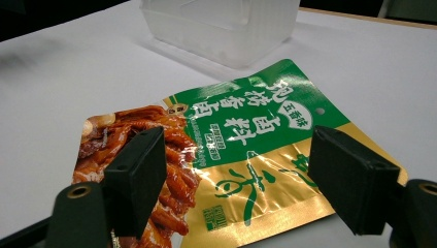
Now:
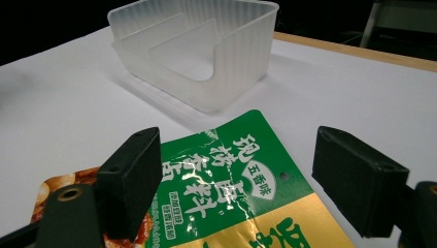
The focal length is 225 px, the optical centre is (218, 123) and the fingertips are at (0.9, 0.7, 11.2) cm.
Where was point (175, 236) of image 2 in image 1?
[220, 157]
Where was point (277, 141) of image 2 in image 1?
[310, 84]
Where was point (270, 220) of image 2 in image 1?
[309, 145]
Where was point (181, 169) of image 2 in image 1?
[219, 107]
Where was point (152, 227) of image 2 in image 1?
[197, 150]
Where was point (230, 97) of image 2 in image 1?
[259, 53]
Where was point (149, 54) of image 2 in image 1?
[181, 10]
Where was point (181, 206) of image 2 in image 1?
[223, 135]
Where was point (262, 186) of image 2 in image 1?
[298, 120]
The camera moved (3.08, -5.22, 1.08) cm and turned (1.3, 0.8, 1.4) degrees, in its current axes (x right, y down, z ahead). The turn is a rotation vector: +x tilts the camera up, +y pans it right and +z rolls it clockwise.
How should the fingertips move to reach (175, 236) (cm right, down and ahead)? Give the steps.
In image 1: (220, 157)
Lens distortion: small
Corrected for the turn = (220, 157) rotated by (-1.3, -0.8, -1.4) degrees = (218, 162)
Parallax in y = 162 - 236 = -74 px
Pixels from centre = 162 - 123 = 39 px
Depth = (focal length * move down - pixels from centre * move ahead) / parallax = (225 * (-5.22) - 39 * 1.08) / (-74) = (-1174.5 - 42.12) / (-74) = -1216.62 / (-74) = 16.4 cm
Right of the camera = (x - centre x) * depth / focal length = (175 - 218) * 16.4 / 225 = -3.1 cm
Down from the camera = (y - centre y) * depth / focal length = (236 - 123) * 16.4 / 225 = 8.2 cm
Offset = (right, down, depth) - fingertips = (-3.1, 8.2, 16.4) - (0.9, 0.7, 11.2) = (-4.0, 7.5, 5.2) cm
Is that point where the fingertips would close? no
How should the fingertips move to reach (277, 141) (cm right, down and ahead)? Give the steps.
In image 1: (310, 84)
Lens distortion: small
Corrected for the turn = (310, 84) rotated by (-1.3, -0.8, -1.4) degrees = (305, 87)
Parallax in y = 87 - 141 = -54 px
Pixels from centre = 87 - 123 = -36 px
Depth = (focal length * move down - pixels from centre * move ahead) / parallax = (225 * (-5.22) - (-36) * 1.08) / (-54) = (-1174.5 - (-38.88)) / (-54) = -1135.62 / (-54) = 21.0 cm
Right of the camera = (x - centre x) * depth / focal length = (277 - 218) * 21.0 / 225 = 5.5 cm
Down from the camera = (y - centre y) * depth / focal length = (141 - 123) * 21.0 / 225 = 1.7 cm
Offset = (right, down, depth) - fingertips = (5.5, 1.7, 21.0) - (0.9, 0.7, 11.2) = (4.6, 1.0, 9.8) cm
Is that point where the fingertips would close? no
